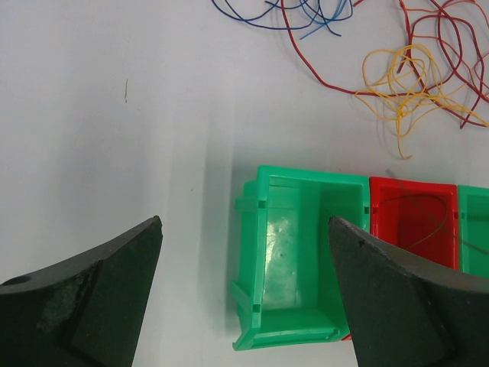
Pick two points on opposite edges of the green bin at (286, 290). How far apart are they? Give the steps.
Physical span ≈ 17.5 cm
Opposite edges: (296, 343), (304, 170)
Apparent span = √((304 − 296)² + (343 − 170)²) = 173 px
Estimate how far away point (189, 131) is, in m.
0.33
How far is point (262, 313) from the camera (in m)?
0.33
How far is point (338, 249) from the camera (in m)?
0.13
